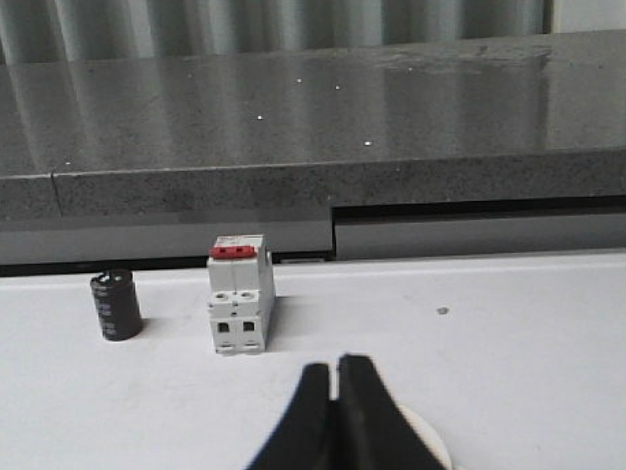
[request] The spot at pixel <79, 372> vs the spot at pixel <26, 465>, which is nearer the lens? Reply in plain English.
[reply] Comparing how far the spot at pixel <79, 372> and the spot at pixel <26, 465> are from the camera, the nearer is the spot at pixel <26, 465>.
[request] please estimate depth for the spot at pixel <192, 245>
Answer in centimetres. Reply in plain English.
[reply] Along the camera's viewing axis, the spot at pixel <192, 245> is 60.2 cm out.
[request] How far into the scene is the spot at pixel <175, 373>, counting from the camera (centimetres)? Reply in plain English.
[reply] The spot at pixel <175, 373> lies at roughly 46.6 cm from the camera.
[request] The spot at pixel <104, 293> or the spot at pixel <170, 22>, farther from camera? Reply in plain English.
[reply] Comparing how far the spot at pixel <104, 293> and the spot at pixel <170, 22> are from the camera, the farther is the spot at pixel <170, 22>.
